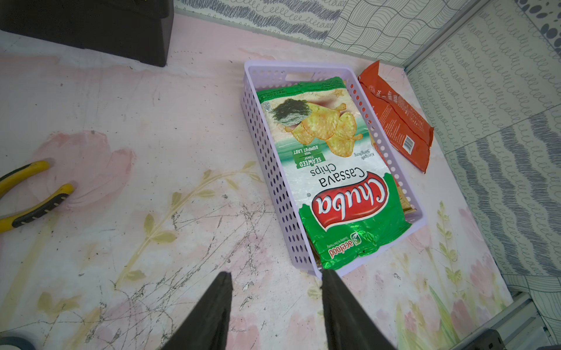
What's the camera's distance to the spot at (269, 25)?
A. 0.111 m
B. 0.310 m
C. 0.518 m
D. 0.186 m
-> C
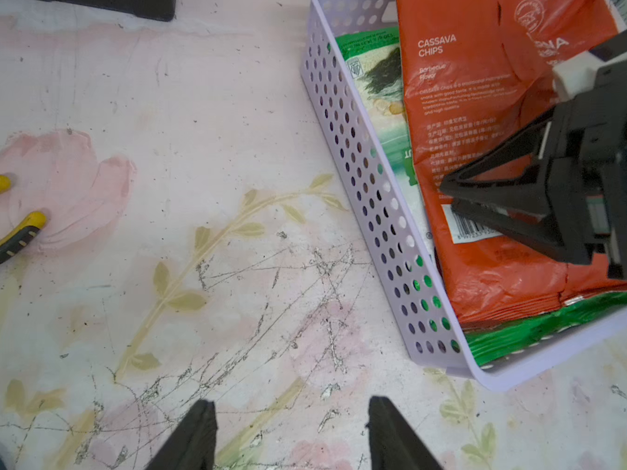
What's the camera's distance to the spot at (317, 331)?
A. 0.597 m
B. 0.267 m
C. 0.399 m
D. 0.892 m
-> B
